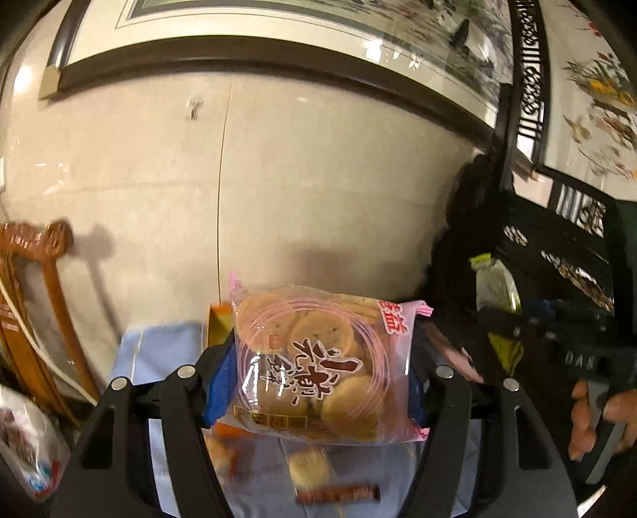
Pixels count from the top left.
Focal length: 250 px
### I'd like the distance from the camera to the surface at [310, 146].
40.1cm

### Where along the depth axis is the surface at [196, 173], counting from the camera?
36.5cm

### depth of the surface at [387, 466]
29.0cm

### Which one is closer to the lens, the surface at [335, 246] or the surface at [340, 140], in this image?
the surface at [340, 140]

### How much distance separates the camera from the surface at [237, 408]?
9.0cm

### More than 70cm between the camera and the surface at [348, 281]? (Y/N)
N

